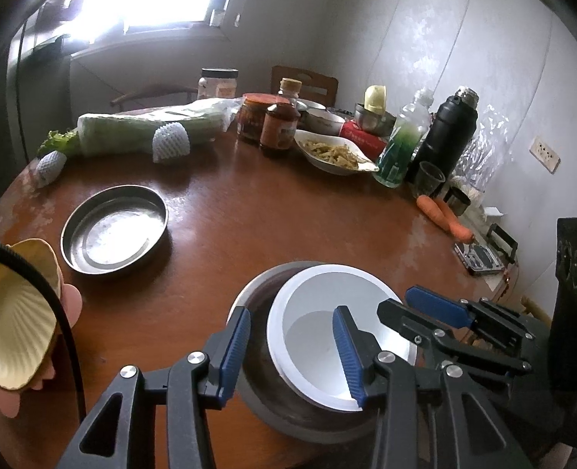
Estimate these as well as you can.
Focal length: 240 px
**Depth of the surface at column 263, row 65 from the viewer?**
I'd say 45.3 in.

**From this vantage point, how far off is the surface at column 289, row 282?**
Close to 6.3 in.

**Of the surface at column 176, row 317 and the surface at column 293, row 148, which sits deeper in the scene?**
That would be the surface at column 293, row 148.

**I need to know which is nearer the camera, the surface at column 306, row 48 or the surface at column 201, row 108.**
Should be the surface at column 201, row 108.

